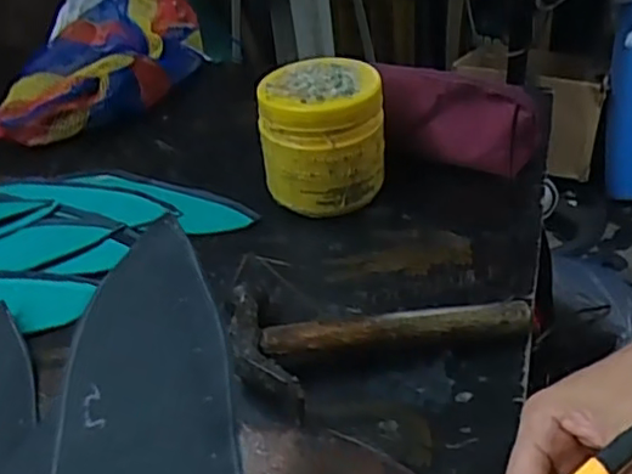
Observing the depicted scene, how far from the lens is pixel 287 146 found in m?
0.53

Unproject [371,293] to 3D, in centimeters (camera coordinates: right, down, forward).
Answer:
(3.9, 3.9, 49.4)

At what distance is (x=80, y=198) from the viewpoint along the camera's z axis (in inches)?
23.88

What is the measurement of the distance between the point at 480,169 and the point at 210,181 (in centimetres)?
23.2

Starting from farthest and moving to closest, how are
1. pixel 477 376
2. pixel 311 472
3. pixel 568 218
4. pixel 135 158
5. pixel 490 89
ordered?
pixel 568 218 > pixel 135 158 > pixel 490 89 > pixel 477 376 > pixel 311 472

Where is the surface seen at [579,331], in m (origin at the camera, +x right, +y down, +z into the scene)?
(0.396, 0.142, 1.052)

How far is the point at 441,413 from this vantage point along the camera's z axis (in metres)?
0.41

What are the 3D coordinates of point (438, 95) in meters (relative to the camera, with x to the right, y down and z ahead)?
(0.101, -0.117, 0.578)

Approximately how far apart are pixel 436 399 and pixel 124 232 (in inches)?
11.22

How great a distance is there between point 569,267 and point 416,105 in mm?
807

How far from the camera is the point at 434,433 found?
0.40 m

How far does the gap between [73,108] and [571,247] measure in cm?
121.1

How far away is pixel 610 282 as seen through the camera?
123.7cm

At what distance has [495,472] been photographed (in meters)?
0.38

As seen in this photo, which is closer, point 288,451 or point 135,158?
point 288,451

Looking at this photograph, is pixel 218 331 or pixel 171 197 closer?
pixel 218 331

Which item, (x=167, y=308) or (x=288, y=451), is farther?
(x=288, y=451)

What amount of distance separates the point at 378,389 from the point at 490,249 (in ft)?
0.50

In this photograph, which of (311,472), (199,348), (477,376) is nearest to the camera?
(199,348)

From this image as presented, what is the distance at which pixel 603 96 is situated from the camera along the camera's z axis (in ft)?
4.91

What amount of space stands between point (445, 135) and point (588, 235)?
1.11m

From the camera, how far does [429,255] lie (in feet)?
1.70

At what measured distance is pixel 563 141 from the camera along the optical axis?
1.54 m
